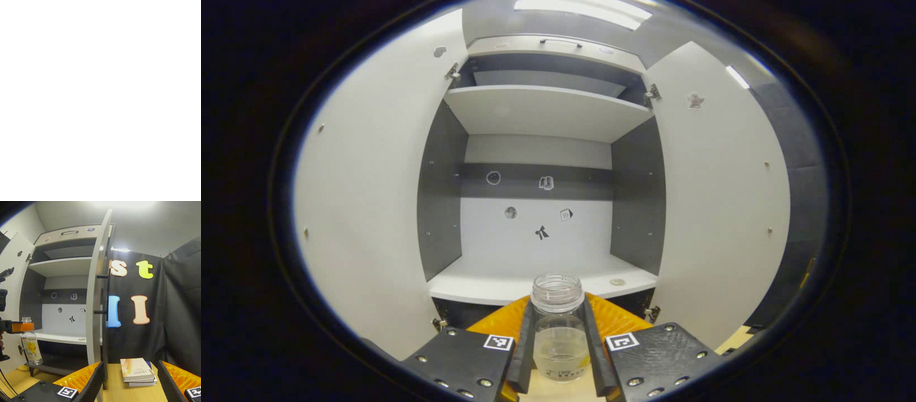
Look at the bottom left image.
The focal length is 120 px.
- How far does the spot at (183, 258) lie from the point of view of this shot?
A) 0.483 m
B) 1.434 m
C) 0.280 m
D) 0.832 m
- D
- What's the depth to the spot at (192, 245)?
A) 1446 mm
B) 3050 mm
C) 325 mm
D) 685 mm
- D
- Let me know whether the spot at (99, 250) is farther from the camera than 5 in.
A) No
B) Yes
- B
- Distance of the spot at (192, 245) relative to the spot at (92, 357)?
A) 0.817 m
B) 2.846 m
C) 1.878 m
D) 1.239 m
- D
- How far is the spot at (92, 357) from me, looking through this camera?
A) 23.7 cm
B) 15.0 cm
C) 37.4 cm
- A
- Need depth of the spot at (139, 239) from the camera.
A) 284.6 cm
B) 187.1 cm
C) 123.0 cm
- C
